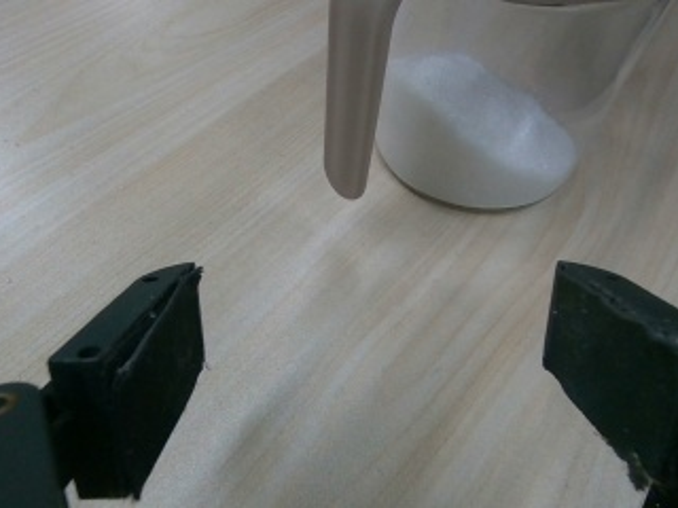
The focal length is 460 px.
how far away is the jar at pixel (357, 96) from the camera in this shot About 0.117 m.
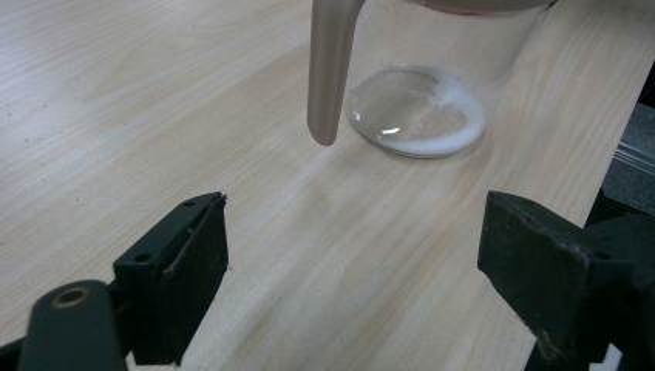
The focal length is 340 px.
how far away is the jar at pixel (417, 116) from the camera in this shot About 0.181 m.
